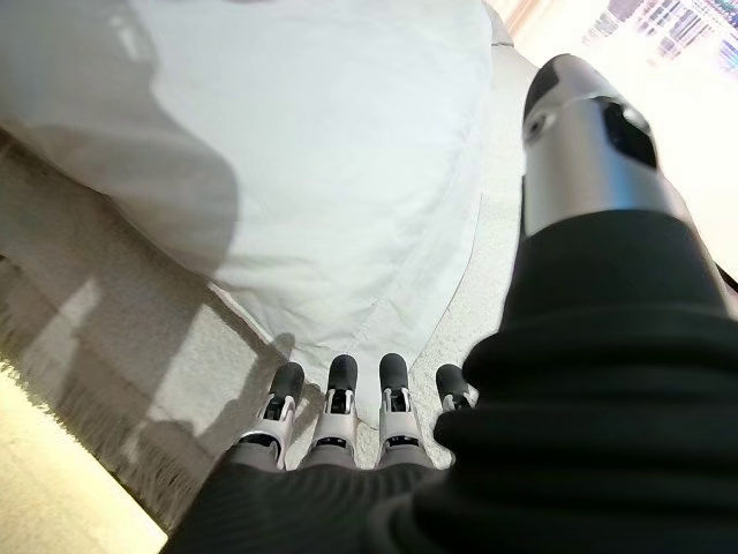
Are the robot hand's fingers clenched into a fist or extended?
The fingers are extended rather than clenched into a fist.
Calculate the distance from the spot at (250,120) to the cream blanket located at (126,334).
187 mm
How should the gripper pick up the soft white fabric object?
Pinch a corner gently and lift.
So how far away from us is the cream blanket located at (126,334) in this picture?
272 mm
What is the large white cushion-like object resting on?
It is resting on a cream-coloured, textured fabric surface.
